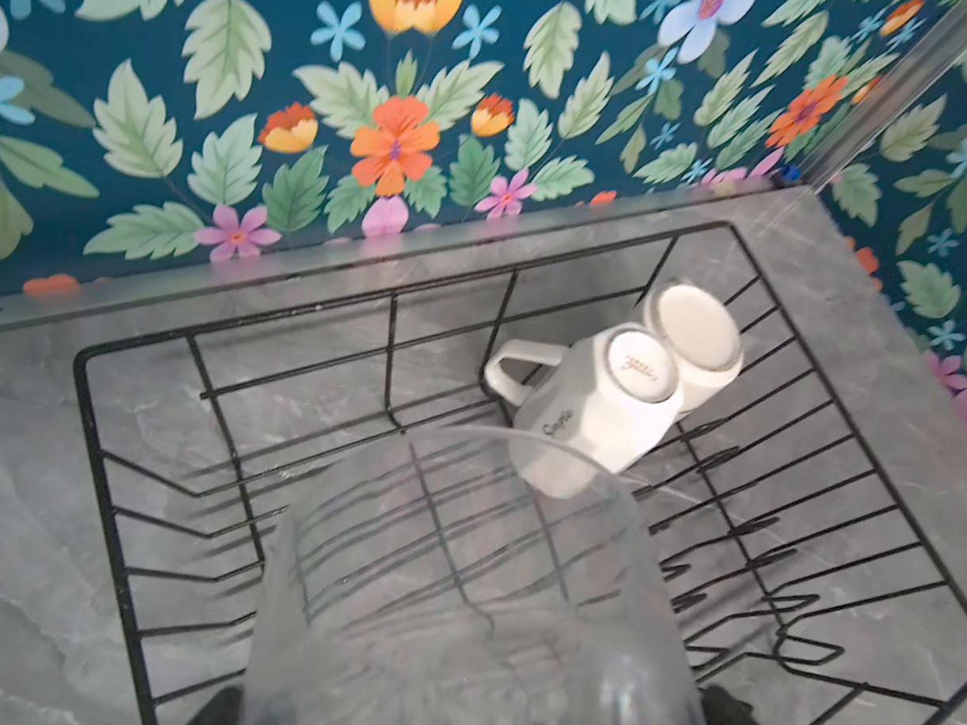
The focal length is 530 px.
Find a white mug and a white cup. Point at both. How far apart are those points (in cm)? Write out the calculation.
White mug: at (606, 403), depth ≈ 29.8 cm
White cup: at (685, 317), depth ≈ 38.2 cm
Offset across the image ≈ 9.7 cm
Depth offset = 38.2 − 29.8 = 8.4 cm
Total distance = √(offset across the image² + depth offset²) = √(9.7² + 8.4²) = 12.8 cm
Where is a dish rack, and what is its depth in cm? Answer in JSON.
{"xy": [828, 621], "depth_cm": 44.9}
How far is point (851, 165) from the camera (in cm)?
66.1
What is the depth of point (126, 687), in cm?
29.6
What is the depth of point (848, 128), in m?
0.639
